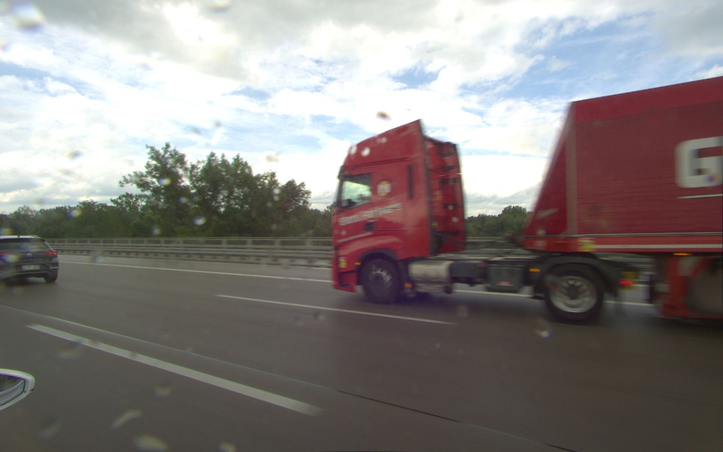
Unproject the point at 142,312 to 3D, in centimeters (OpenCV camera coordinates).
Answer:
(-433, 150, 729)

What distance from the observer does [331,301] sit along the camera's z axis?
843 cm

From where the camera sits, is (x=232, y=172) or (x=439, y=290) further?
(x=232, y=172)

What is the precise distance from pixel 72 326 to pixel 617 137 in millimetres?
9426

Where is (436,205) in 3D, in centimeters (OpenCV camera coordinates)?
(153, -54, 757)

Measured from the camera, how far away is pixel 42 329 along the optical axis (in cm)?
597

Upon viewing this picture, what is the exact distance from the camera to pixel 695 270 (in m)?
6.49

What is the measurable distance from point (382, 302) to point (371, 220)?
1.82 metres

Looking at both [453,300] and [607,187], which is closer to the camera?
[607,187]

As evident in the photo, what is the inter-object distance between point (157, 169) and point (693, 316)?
48.0 meters

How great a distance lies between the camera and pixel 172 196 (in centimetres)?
4361

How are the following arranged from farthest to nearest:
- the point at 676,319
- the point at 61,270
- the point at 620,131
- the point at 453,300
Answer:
the point at 61,270 → the point at 453,300 → the point at 676,319 → the point at 620,131

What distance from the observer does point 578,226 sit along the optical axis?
6.67m

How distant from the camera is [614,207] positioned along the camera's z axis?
600cm

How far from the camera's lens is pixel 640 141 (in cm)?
582

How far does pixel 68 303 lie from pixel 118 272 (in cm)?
807

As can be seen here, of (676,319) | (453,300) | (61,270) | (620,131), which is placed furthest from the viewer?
(61,270)

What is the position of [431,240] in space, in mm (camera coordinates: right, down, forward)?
(1434, 161, 7600)

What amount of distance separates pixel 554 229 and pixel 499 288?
2.10 m

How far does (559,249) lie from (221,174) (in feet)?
156

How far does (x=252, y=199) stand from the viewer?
50.9 m

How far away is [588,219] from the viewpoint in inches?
255
